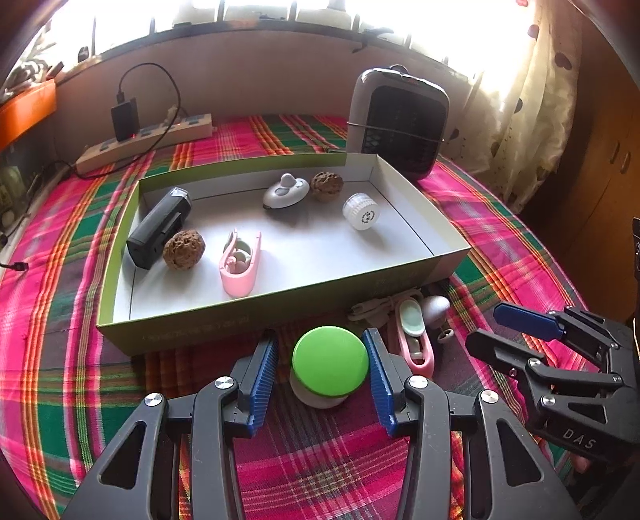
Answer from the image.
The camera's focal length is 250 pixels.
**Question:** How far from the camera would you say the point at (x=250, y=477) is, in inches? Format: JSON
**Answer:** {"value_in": 3.3}

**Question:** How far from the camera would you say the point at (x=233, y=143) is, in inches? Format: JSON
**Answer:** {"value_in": 12.1}

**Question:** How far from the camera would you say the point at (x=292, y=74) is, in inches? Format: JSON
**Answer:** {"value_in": 14.9}

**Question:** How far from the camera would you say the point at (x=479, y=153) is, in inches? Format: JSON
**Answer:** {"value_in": 22.3}

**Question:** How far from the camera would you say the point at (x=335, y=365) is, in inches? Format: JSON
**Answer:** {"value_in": 3.9}

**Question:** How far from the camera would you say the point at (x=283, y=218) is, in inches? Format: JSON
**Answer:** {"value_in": 7.9}

